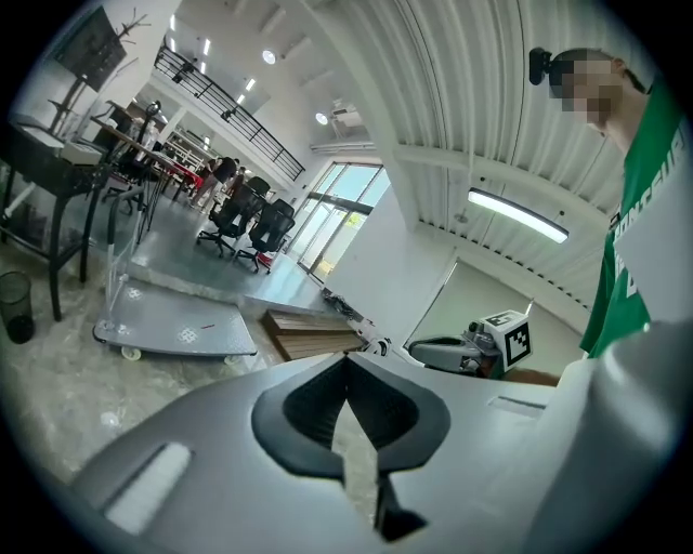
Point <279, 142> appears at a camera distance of 5.36 meters.
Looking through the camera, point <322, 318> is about 2.64 meters away.
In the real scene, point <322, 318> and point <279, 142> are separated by 7.10 meters, point to point.
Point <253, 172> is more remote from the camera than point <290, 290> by 3.06 meters.
